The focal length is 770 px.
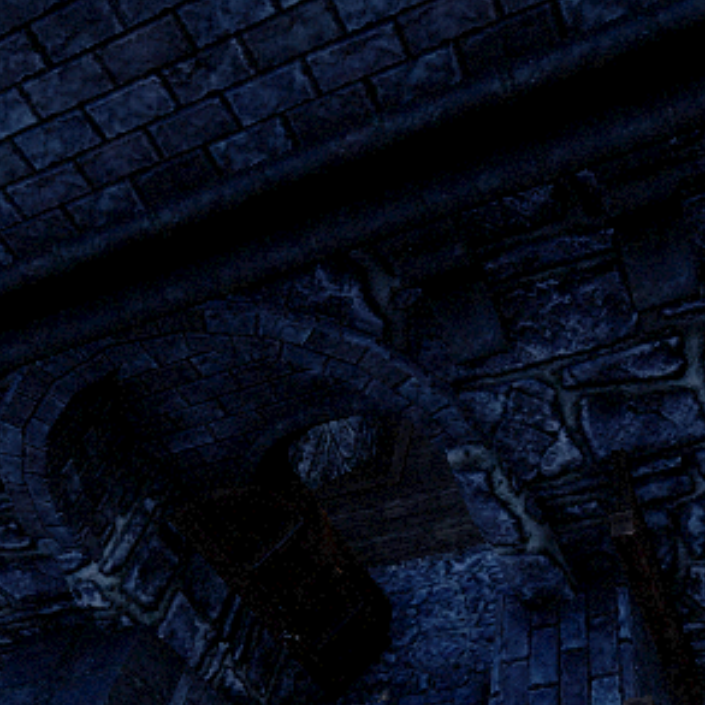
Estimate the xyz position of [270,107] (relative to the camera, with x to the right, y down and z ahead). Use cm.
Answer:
(-28, -92, 330)

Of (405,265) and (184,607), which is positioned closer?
(405,265)

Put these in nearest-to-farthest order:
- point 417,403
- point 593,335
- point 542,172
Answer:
1. point 542,172
2. point 593,335
3. point 417,403

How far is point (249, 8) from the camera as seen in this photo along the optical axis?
3126mm

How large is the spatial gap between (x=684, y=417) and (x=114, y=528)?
14.0ft

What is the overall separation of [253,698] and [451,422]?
3.82m

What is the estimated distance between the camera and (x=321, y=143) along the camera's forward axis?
10.8ft

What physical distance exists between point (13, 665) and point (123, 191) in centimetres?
453

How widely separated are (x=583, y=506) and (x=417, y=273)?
2053mm

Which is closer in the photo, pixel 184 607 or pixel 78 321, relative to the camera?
pixel 78 321

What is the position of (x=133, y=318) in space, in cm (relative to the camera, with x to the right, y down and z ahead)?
(-102, -12, 410)

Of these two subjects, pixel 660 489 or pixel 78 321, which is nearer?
pixel 78 321

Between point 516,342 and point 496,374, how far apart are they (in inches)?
9.2

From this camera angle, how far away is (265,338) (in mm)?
4413

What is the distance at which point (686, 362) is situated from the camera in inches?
157

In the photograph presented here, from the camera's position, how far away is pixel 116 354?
4693 mm

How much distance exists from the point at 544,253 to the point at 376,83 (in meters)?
1.23

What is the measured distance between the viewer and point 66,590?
20.4 ft

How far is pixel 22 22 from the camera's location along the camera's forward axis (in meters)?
3.36

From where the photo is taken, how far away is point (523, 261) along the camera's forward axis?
3.91m

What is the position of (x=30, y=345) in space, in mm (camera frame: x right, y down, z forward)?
(-1580, 14, 4329)

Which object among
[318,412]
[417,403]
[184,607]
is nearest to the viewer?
[417,403]

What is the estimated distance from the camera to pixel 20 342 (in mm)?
4348
